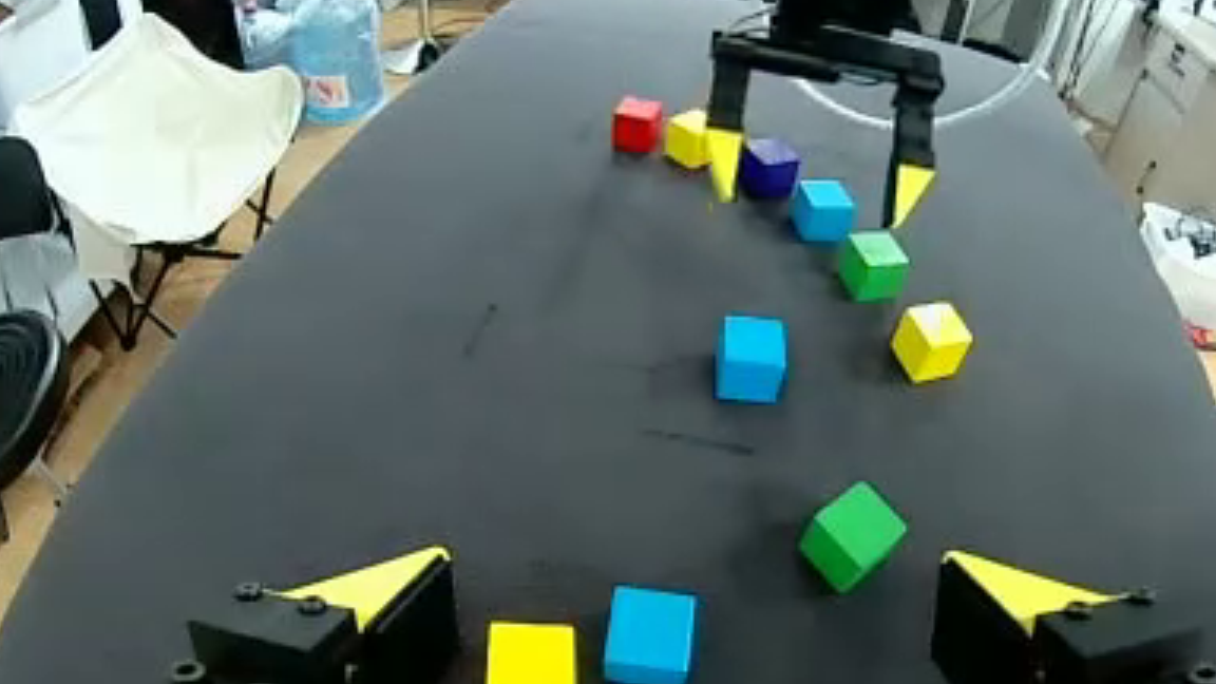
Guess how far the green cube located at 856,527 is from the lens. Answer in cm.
approx. 26.0 cm

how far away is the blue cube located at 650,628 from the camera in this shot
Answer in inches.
approx. 8.7 in

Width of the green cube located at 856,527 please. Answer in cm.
approx. 4.0 cm

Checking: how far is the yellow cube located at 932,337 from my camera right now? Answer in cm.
approx. 34.3 cm

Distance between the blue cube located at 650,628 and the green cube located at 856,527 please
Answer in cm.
approx. 9.5 cm

